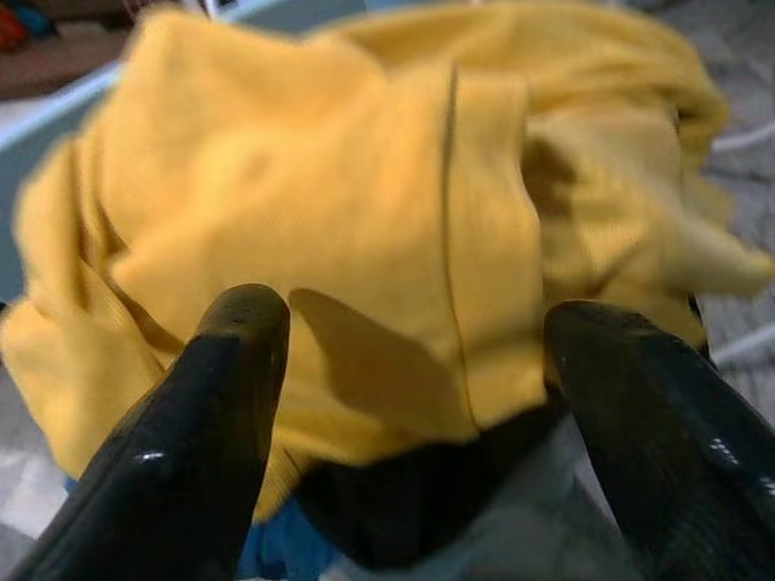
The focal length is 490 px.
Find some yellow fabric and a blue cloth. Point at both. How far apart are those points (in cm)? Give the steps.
Yellow fabric: pixel (434, 174), depth ≈ 10.5 cm
Blue cloth: pixel (283, 547), depth ≈ 19.0 cm
Offset across the image ≈ 13.5 cm
Depth offset = 19.0 - 10.5 = 8.5 cm
Distance = √(offset across the image² + depth offset²) = √(13.5² + 8.5²) = 16.0 cm
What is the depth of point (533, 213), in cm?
10.9
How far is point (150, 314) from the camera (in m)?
0.13
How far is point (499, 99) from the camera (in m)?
0.12
